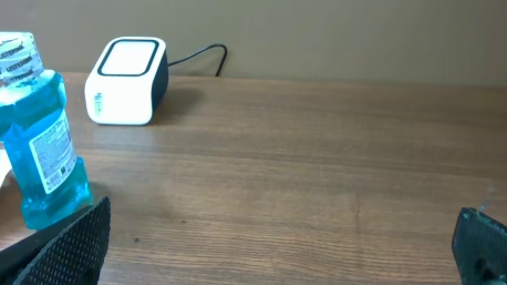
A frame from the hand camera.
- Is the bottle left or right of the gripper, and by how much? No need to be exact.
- Roughly 20 cm to the left.
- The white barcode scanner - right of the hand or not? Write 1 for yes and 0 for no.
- 0
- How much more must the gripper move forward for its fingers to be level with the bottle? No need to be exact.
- 17 cm in the pointing direction.
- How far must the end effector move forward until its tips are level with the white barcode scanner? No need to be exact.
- 36 cm more.
